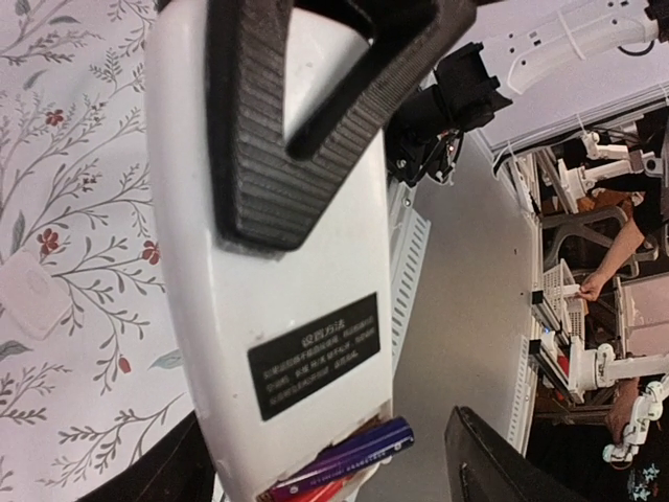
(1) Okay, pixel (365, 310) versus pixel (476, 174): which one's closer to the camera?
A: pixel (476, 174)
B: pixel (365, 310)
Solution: B
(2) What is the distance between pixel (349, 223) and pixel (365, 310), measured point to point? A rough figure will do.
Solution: 21 mm.
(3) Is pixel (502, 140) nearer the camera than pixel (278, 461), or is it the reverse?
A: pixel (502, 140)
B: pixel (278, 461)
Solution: B
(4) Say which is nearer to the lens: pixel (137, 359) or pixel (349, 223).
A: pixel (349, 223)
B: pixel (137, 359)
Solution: A
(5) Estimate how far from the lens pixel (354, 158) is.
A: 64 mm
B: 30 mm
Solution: A
